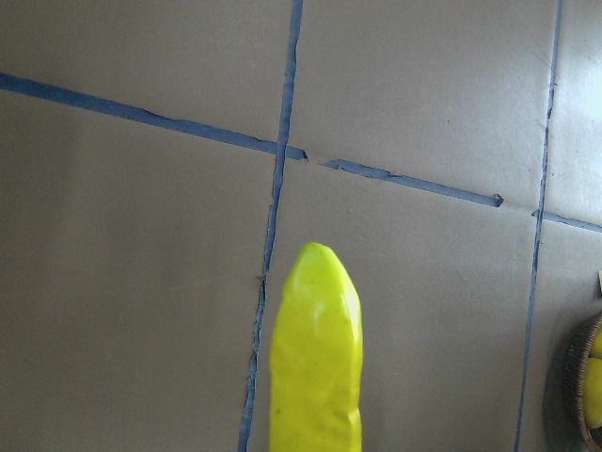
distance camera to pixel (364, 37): 16.3 in
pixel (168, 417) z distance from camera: 13.0 in
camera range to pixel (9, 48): 10.6 in
